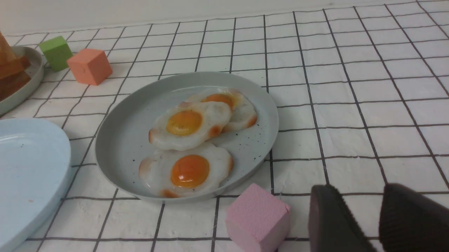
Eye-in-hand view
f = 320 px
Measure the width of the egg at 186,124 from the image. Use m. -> 0.088 metres
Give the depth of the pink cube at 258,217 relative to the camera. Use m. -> 0.222 metres
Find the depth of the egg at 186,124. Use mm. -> 325 millimetres
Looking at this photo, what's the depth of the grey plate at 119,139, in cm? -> 34.3 centimetres
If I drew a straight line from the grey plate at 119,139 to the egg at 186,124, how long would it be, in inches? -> 3.1 inches
